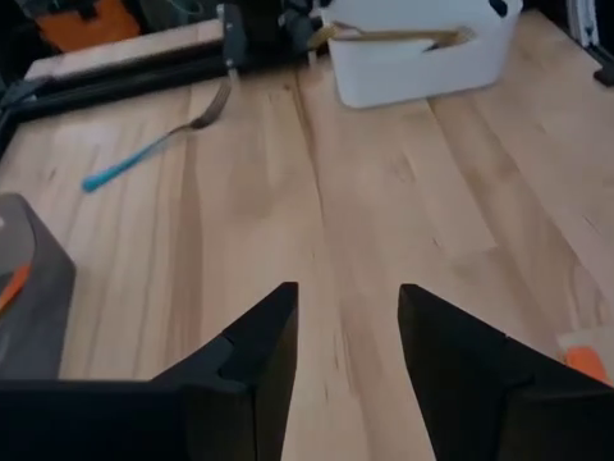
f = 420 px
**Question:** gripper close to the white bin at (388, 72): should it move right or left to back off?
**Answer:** left

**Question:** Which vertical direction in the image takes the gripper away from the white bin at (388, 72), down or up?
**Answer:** down

